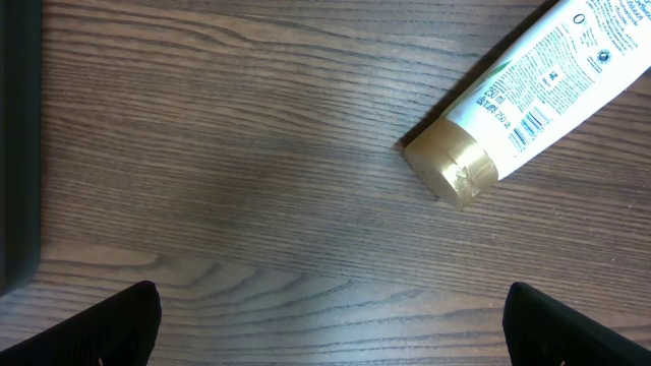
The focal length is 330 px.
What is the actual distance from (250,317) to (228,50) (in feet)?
0.605

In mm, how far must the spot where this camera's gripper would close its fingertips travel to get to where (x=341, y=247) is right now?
133

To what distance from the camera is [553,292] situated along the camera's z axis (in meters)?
0.229

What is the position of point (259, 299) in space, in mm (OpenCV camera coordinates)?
(-48, 83, 236)

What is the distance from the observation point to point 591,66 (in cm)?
17.3

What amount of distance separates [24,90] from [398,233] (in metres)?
0.255

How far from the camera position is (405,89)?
0.689ft

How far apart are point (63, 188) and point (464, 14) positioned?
28.9cm

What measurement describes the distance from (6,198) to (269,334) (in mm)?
190

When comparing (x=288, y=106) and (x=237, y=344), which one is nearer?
(x=288, y=106)

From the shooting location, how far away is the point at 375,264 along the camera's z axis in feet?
0.752

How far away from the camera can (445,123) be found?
0.592ft

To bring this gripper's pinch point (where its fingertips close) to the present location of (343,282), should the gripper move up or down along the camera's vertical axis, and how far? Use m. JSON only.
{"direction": "down", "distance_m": 0.035}

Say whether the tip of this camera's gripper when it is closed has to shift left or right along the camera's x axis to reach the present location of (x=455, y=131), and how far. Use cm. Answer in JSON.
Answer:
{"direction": "right", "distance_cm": 6.9}

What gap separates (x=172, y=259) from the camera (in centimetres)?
23.3

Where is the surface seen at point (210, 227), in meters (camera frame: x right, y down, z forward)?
(-0.081, 0.030, 0.228)

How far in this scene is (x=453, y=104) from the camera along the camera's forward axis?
189 mm

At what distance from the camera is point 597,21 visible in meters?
0.170

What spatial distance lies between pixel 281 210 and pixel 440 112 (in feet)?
0.404

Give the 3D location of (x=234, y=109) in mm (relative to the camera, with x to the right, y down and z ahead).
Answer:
(-60, -49, 215)

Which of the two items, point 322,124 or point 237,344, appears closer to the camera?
point 322,124

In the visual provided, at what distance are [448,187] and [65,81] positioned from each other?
250 mm

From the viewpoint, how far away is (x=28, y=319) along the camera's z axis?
0.804 feet

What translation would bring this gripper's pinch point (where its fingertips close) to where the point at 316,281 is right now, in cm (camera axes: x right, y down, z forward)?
(-0.6, 3.5, 13.7)
